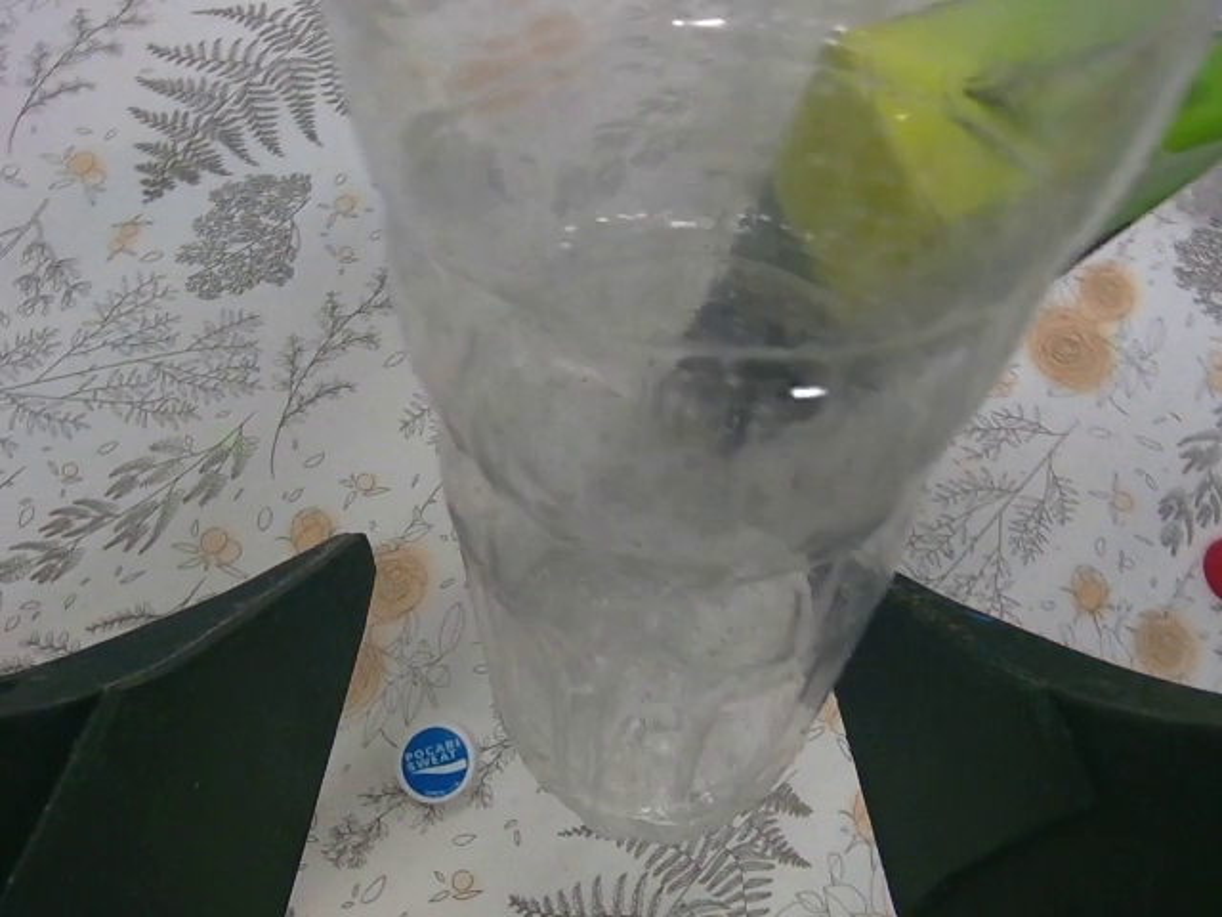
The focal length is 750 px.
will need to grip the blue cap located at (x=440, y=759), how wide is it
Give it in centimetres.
2.8
